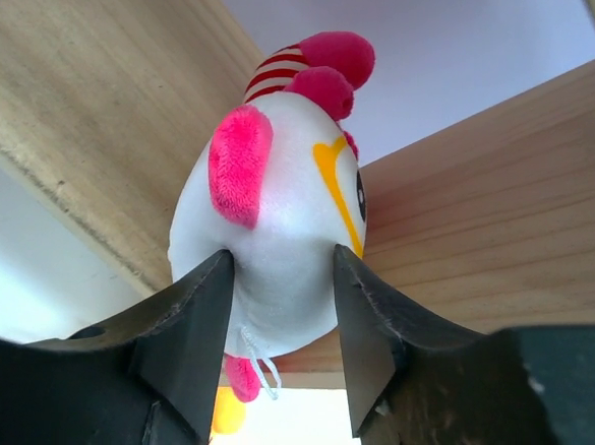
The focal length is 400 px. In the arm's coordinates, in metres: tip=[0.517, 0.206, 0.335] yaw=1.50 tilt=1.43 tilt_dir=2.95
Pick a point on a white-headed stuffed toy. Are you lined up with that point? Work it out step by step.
White-headed stuffed toy: at (273, 195)
Spot straight below the gripper: (282, 256)
Gap right in the picture ≈ -0.017 m
Gap up in the picture ≈ 0.013 m
Picture right, in the arm's axes = (cos(yaw), sin(yaw)) = (cos(1.50), sin(1.50)) = (0.071, 0.997)
Picture up, in the arm's axes = (-sin(yaw), cos(yaw)) = (-0.997, 0.071)
Move = gap right × picture right + gap up × picture up = -0.017 × (0.071, 0.997) + 0.013 × (-0.997, 0.071) = (-0.014, -0.016) m
Goal = tip + move = (0.517, 0.206) + (-0.014, -0.016) = (0.503, 0.190) m
Distance to move = √((-0.014)² + (-0.016)²) = 0.021 m
Lined up (within 0.02 m)? 0.021 ≥ 0.02, so no
